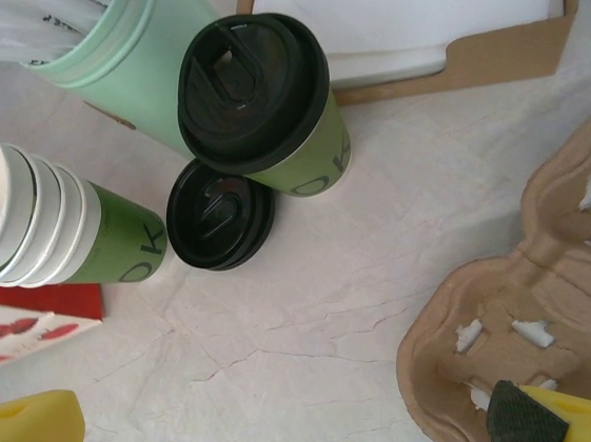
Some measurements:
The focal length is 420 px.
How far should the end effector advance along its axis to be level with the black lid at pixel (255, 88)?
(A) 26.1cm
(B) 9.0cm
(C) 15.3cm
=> (C)
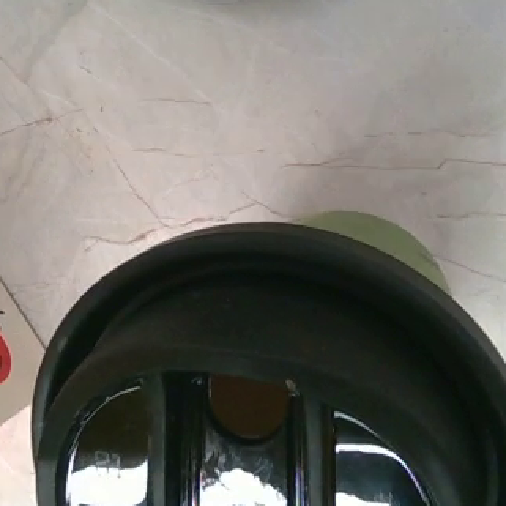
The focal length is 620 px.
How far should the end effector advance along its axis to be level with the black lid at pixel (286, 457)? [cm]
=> 0.7cm
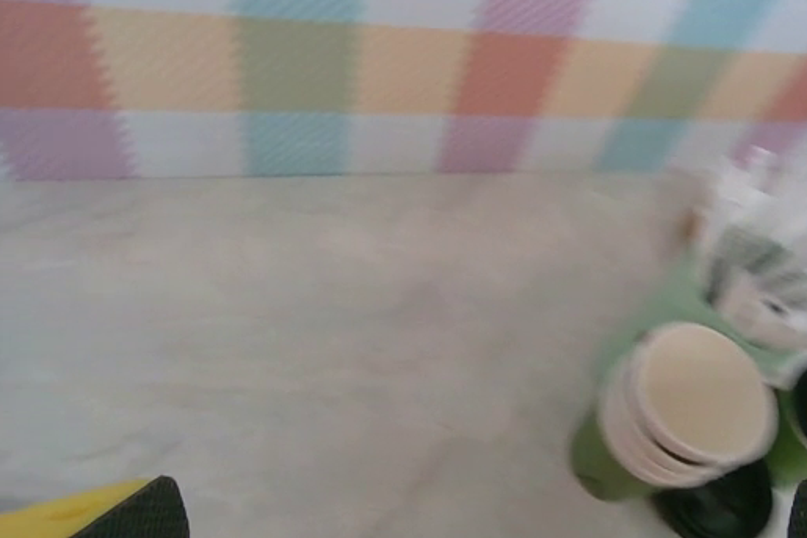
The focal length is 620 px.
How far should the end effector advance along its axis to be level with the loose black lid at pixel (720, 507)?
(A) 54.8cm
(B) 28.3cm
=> (B)
